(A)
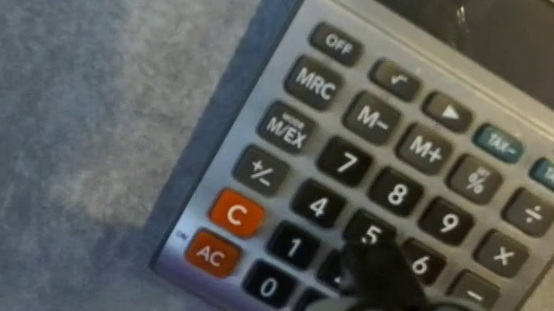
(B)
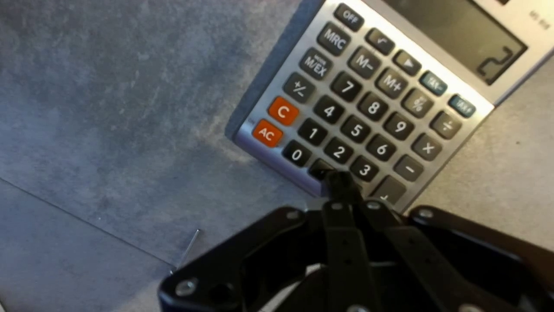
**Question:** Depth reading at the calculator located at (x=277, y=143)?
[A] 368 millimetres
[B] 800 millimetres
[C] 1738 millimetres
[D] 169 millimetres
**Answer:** D

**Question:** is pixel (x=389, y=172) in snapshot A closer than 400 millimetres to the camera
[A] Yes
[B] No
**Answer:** A

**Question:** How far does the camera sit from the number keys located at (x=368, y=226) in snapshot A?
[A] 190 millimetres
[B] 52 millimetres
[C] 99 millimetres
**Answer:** A

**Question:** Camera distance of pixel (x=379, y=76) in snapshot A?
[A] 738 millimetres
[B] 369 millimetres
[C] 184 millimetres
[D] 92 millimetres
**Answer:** C

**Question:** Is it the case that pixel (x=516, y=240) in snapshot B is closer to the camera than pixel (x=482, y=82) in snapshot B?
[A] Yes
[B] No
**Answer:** A

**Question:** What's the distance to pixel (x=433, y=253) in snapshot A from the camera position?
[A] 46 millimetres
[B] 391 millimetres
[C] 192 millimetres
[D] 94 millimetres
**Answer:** C

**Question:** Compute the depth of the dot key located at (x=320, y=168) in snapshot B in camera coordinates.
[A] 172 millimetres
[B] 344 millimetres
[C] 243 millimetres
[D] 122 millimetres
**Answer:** A

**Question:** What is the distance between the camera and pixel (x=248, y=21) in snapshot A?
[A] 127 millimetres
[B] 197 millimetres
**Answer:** B

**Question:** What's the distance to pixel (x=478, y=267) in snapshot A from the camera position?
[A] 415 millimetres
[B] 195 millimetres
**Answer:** B

